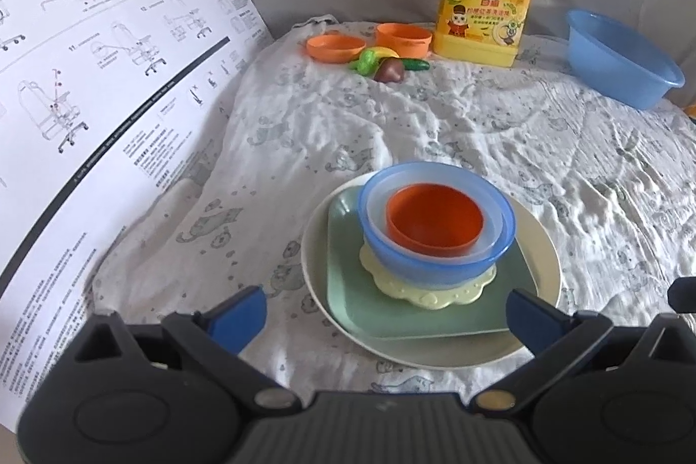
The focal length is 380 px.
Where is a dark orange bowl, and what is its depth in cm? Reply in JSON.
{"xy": [430, 219], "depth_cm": 26.3}
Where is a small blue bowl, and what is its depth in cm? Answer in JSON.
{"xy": [612, 57], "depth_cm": 51.8}
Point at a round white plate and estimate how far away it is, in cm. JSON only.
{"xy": [466, 350], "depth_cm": 21.3}
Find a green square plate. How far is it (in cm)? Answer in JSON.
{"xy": [356, 304], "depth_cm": 23.7}
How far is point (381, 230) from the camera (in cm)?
23.3
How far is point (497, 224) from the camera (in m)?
0.244
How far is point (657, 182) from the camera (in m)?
0.406
